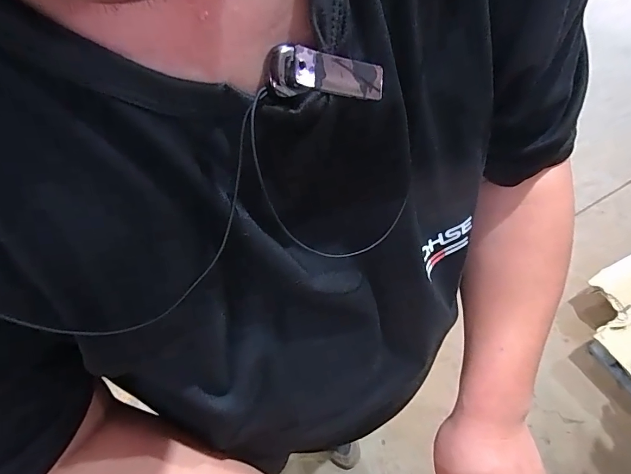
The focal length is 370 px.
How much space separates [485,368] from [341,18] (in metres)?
0.306

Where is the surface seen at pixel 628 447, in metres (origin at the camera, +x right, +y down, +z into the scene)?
(0.983, 0.660, 1.165)

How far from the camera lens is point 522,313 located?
1.066ft

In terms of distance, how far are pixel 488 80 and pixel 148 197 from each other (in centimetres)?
20.0

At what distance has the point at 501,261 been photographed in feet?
1.102

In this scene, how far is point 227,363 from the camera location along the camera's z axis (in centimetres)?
24.1

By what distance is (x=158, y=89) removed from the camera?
0.523ft

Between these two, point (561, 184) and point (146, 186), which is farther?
point (561, 184)

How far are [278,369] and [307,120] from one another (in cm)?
17.0

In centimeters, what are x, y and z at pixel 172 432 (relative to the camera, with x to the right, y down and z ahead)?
(-11.2, 15.2, 28.9)

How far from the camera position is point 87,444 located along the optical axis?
25.4 cm

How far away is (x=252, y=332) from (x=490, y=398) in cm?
23.0

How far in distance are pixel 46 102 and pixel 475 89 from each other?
21.4cm

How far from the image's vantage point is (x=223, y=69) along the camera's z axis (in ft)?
0.558

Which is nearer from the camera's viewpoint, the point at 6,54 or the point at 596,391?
the point at 6,54

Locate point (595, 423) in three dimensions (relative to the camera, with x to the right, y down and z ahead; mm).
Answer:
(916, 608, 1214)

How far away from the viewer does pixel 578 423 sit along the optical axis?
1.239 meters

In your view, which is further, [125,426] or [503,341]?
[503,341]

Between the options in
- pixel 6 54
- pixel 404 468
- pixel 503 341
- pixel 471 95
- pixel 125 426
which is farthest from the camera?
pixel 404 468

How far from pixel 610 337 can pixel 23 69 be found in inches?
60.32

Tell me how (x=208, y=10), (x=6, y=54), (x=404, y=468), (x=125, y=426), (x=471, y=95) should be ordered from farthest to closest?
(x=404, y=468)
(x=125, y=426)
(x=471, y=95)
(x=208, y=10)
(x=6, y=54)

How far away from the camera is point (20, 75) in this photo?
136 millimetres

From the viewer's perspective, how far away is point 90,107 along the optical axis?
148 millimetres
